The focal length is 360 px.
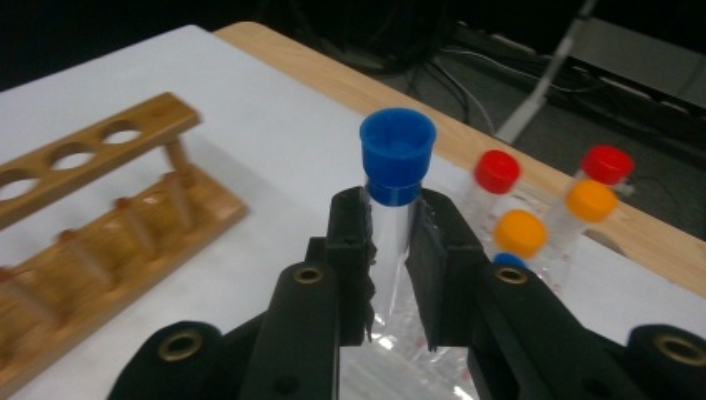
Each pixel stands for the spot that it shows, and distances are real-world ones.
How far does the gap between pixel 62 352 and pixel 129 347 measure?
0.112ft

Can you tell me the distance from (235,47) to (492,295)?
52.3cm

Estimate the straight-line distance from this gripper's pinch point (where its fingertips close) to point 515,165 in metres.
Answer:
0.096

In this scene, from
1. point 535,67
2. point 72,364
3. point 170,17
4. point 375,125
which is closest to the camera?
point 375,125

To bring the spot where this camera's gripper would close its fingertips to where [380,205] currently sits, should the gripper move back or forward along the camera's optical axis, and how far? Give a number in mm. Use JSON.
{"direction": "back", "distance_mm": 33}

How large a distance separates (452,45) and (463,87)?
1.104 ft

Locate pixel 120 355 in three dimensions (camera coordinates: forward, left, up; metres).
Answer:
(0.218, 0.141, -0.095)

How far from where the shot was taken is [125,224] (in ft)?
0.693

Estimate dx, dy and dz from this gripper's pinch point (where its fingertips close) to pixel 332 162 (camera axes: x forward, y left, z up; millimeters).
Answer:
(234, 28, 42)

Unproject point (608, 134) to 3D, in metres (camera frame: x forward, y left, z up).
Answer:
(1.525, -1.088, 0.277)

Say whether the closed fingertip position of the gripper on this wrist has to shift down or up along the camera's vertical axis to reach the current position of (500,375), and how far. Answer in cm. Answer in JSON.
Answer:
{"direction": "down", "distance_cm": 2.4}

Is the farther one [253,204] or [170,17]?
[170,17]

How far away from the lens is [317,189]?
1.056ft

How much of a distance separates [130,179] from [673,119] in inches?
85.39

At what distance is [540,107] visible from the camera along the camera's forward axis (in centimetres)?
159.6

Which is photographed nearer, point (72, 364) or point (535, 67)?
point (72, 364)

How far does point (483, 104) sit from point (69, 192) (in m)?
1.613

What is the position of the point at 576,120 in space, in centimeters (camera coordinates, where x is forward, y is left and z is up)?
(156.7, -97.9, 34.2)

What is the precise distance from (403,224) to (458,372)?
11.5cm

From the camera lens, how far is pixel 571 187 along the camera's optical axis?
0.602 ft

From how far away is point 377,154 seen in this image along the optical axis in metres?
0.066

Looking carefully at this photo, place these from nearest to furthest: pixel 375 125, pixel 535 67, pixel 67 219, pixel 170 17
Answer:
1. pixel 375 125
2. pixel 67 219
3. pixel 170 17
4. pixel 535 67

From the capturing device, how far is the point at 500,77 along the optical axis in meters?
1.737

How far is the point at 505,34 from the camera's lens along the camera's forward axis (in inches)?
75.55

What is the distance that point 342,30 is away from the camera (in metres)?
1.467

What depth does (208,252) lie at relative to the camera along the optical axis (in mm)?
270

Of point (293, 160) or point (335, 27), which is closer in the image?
point (293, 160)
